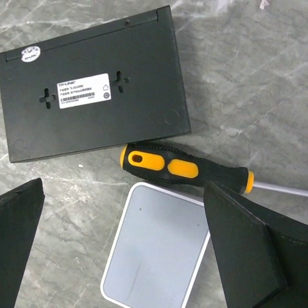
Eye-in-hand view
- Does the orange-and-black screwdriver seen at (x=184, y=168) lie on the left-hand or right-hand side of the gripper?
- Right!
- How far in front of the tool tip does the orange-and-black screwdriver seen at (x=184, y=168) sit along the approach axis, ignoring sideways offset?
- 4 cm.
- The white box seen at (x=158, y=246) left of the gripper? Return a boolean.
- false
